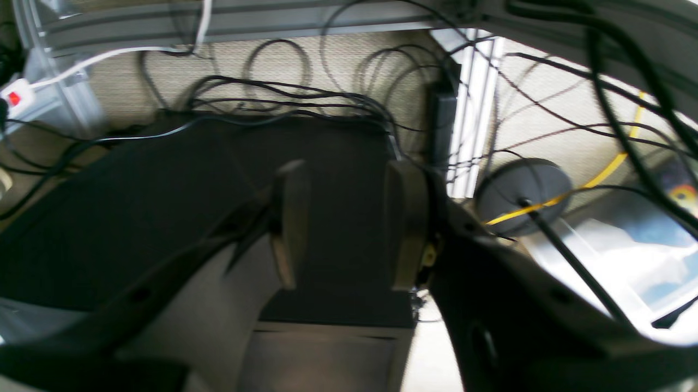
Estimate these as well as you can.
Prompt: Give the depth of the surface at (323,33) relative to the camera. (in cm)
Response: Roughly 51.5 centimetres.

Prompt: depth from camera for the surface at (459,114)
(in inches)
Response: Approximately 22.8 inches.

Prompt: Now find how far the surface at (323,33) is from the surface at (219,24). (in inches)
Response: Around 7.0 inches, point to point.

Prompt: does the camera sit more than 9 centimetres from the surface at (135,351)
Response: no

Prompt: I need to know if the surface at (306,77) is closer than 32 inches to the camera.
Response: yes

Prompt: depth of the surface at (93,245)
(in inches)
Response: Around 12.1 inches.

